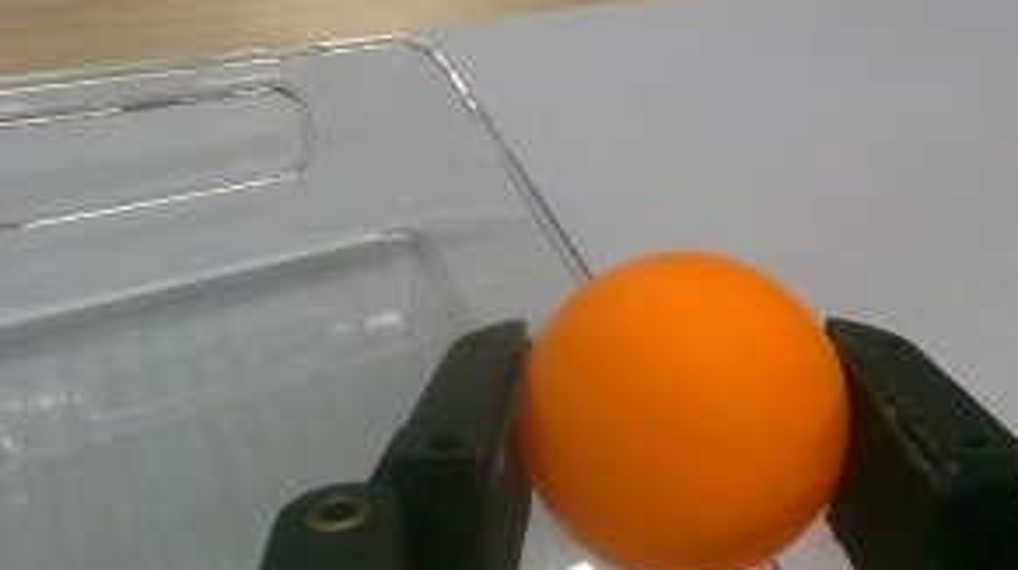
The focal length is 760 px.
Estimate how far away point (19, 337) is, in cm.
21.7
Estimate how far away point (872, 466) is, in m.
0.078
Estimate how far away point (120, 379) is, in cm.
21.6
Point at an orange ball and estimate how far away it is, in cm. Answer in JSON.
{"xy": [687, 396], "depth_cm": 7.0}
